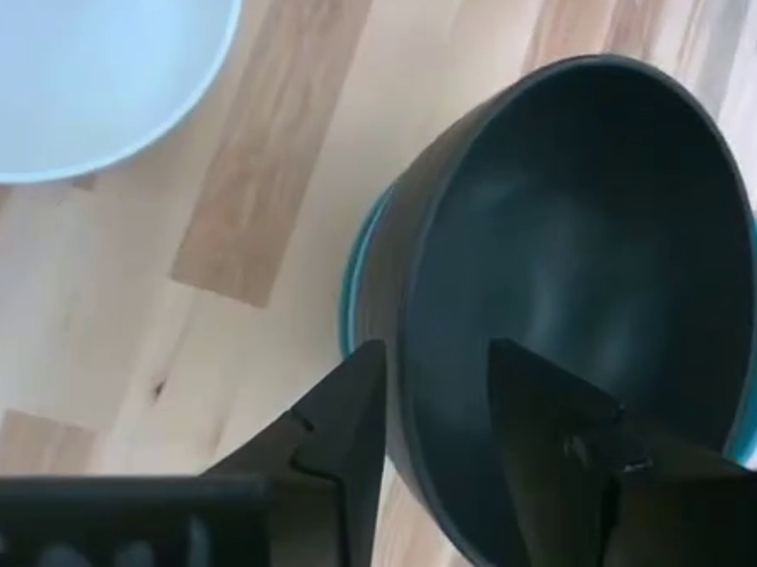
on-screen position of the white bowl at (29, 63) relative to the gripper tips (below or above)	Above.
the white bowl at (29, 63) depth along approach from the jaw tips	152 mm.
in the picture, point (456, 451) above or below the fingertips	Below.
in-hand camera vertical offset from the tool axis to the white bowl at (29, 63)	53 mm up.
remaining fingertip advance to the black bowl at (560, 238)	95 mm.
